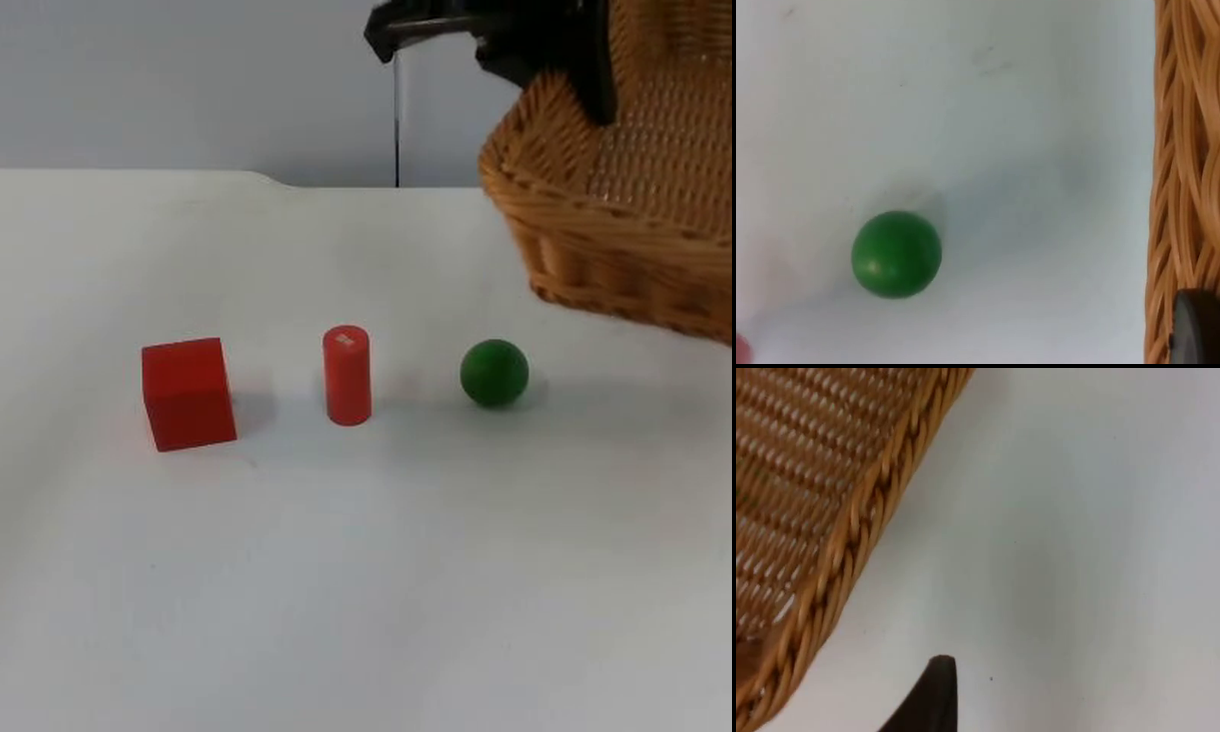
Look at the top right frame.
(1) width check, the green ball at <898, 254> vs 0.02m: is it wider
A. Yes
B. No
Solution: A
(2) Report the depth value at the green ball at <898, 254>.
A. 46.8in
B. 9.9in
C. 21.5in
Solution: B
